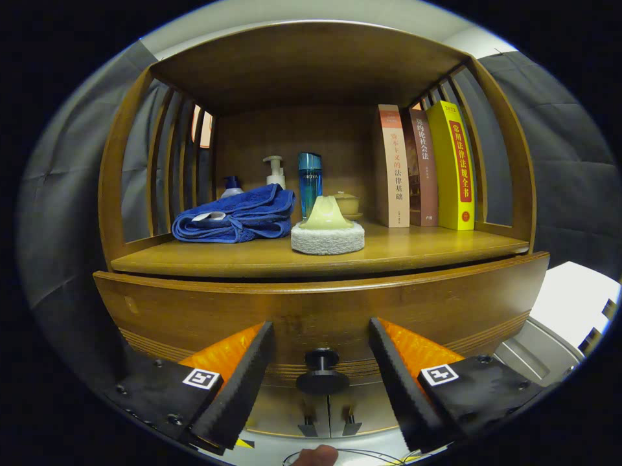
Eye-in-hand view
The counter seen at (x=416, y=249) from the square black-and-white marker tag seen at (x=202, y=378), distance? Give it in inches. 8.6
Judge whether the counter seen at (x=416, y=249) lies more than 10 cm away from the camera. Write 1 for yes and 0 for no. 1
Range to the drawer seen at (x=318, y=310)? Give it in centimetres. 14.1
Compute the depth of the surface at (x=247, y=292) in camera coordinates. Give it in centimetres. 14.1
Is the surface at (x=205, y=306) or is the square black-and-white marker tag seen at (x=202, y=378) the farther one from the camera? surface at (x=205, y=306)
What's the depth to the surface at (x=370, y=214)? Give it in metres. 0.541
